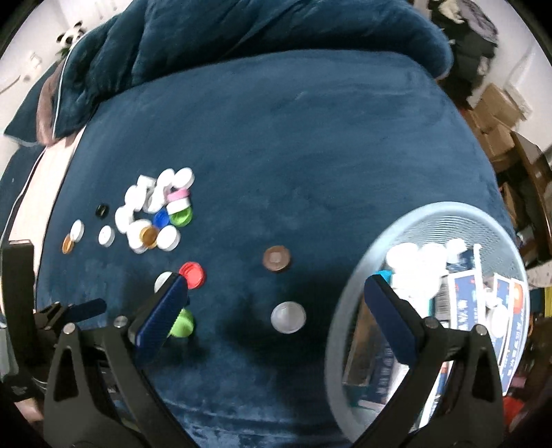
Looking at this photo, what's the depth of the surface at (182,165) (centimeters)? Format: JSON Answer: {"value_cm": 27.8}
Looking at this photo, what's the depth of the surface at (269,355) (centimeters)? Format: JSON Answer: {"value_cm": 18.0}
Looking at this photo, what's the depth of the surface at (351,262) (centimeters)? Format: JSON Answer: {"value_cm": 20.5}
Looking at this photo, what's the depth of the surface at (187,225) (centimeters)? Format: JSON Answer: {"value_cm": 24.4}
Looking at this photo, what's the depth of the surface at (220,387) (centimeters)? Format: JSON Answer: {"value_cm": 16.8}
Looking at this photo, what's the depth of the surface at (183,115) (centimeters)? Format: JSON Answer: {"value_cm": 32.1}
